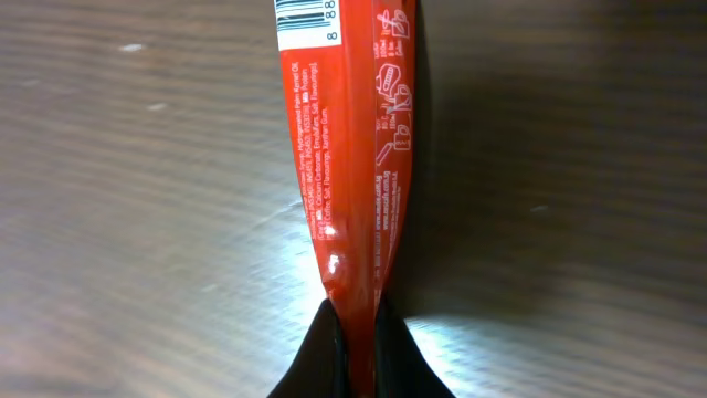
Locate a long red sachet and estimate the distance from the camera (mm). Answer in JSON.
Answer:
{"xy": [354, 132], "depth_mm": 75}

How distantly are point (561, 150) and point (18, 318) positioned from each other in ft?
0.685

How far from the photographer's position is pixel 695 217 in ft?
0.246

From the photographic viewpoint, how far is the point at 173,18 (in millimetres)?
97

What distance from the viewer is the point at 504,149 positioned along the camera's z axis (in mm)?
82

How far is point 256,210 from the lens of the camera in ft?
0.343

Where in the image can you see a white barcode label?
(315, 17)

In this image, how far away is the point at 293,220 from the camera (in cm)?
10.2

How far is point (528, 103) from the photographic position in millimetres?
79

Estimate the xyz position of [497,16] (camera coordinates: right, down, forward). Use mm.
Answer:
(32, -39, 76)

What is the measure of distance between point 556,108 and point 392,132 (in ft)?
0.119

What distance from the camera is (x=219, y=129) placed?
0.102 meters

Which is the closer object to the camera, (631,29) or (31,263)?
(631,29)

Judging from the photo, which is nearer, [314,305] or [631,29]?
[631,29]

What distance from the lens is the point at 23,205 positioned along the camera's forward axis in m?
0.132

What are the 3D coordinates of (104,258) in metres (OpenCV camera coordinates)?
(-0.088, 0.022, 0.127)

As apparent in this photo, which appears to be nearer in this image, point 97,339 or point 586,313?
point 586,313

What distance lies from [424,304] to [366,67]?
6.2 centimetres

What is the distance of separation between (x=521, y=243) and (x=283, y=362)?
3.19 inches
